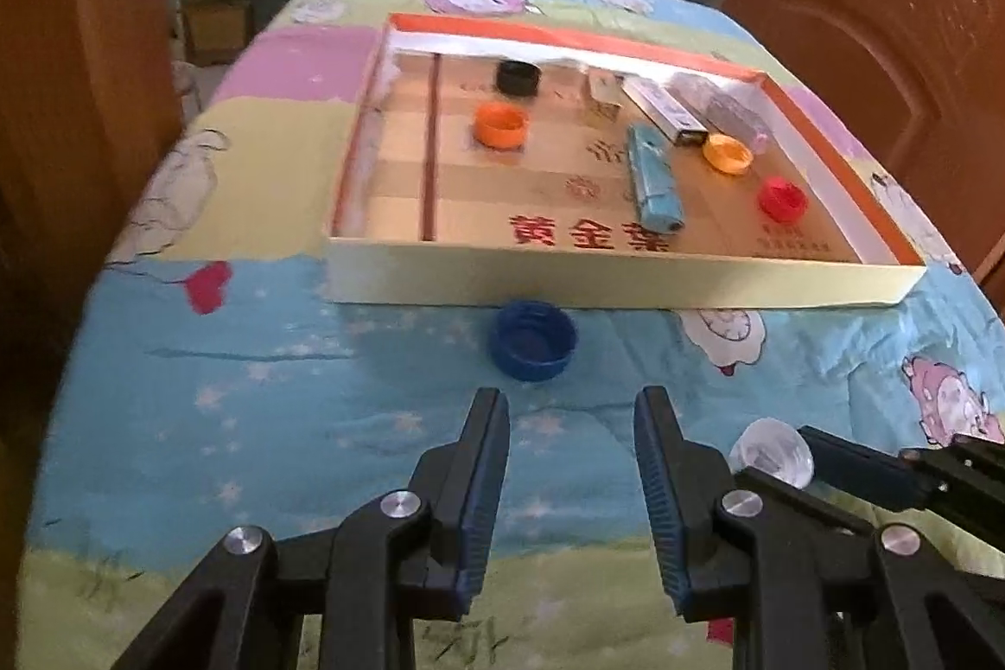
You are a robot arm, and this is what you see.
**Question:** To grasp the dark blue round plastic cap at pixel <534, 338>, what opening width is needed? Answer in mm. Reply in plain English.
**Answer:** Edge to edge, the dark blue round plastic cap at pixel <534, 338> spans 32mm.

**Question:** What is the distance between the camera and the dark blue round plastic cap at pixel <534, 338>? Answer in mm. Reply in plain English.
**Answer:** The camera is separated from the dark blue round plastic cap at pixel <534, 338> by 191mm.

